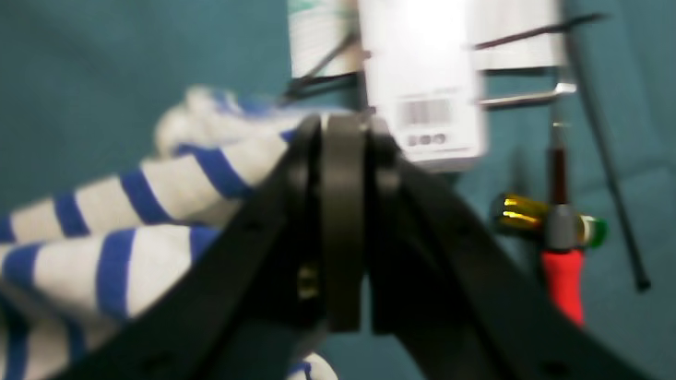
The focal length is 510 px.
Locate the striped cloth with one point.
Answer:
(70, 262)

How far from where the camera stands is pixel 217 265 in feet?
0.247

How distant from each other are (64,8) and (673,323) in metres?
0.309

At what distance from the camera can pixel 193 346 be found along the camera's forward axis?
0.060 metres

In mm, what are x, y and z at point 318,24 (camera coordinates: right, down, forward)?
(-8, -72, 220)

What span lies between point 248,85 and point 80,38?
7.1cm

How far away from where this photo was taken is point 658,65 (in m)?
0.234

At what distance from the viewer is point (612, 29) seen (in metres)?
0.232

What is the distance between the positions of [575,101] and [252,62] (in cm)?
14.8

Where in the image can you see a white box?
(416, 22)

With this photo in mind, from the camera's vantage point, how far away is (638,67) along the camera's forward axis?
0.233 meters

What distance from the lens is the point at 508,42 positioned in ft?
0.739

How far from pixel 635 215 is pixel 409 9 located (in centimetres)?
14.4

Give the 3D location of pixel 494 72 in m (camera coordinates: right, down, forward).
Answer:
(0.072, -0.054, 0.227)

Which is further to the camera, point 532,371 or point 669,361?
point 669,361

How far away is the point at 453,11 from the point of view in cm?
20.4

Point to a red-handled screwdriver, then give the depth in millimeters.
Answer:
[562, 262], 208 millimeters

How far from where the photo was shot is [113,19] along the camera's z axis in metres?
0.214

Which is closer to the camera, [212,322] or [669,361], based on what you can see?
[212,322]
